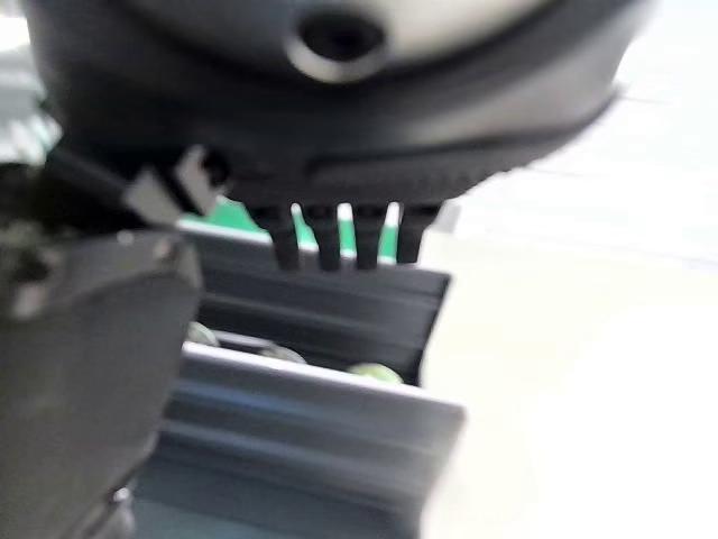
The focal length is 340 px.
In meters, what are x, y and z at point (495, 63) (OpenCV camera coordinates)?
(0.020, -0.032, 0.050)

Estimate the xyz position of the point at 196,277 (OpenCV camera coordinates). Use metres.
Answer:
(-0.036, -0.001, 0.076)

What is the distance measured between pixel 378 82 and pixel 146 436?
87 millimetres

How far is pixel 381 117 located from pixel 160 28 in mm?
31

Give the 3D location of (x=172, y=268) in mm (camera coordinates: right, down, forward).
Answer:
(-36, -2, 66)

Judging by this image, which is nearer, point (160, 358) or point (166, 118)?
point (166, 118)

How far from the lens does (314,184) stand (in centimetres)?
6.4

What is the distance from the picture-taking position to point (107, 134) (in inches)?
2.06

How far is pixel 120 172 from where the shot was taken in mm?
54

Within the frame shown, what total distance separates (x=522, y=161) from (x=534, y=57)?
1.9 cm

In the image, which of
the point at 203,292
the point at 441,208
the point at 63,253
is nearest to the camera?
the point at 63,253

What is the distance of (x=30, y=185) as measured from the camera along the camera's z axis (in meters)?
0.052

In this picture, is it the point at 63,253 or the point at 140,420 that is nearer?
the point at 63,253

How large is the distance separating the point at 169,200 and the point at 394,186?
4.3 cm

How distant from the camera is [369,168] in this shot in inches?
2.37

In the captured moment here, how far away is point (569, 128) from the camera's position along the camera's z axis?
0.061m

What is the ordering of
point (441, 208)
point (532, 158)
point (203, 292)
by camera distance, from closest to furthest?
point (532, 158), point (441, 208), point (203, 292)

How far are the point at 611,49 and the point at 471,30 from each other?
23mm

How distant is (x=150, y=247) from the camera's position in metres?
0.059

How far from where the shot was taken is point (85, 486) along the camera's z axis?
6.6cm

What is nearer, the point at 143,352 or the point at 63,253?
the point at 63,253

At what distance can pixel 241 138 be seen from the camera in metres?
0.051

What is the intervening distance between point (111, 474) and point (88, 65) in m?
0.077
